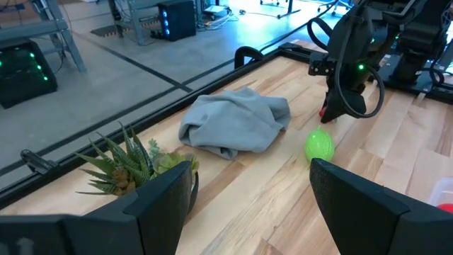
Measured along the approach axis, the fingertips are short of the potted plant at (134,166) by 149 mm.
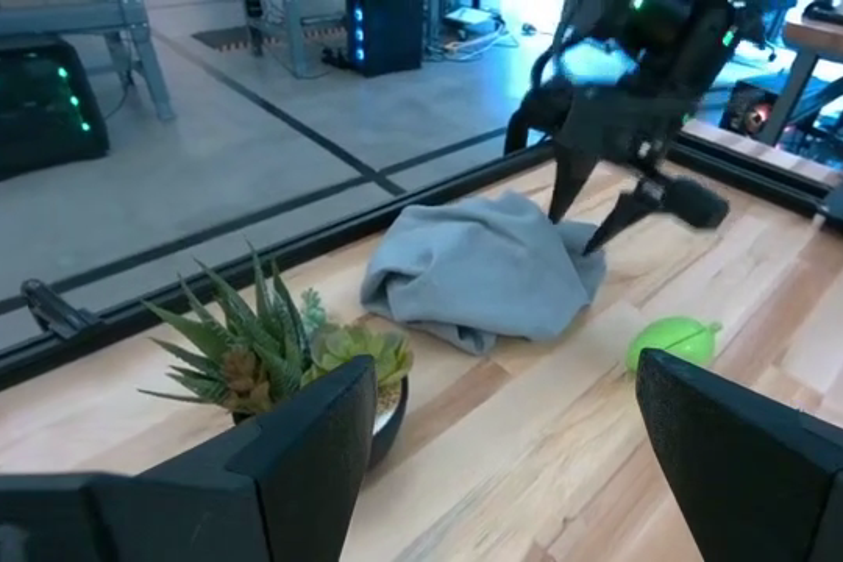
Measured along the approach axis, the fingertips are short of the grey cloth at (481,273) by 292 mm.
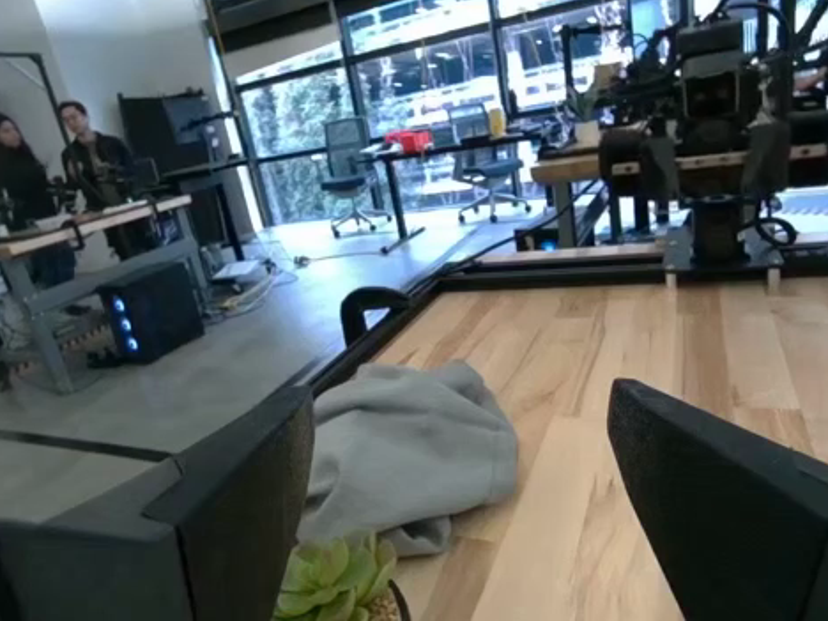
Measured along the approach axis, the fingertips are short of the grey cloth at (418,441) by 236 mm.
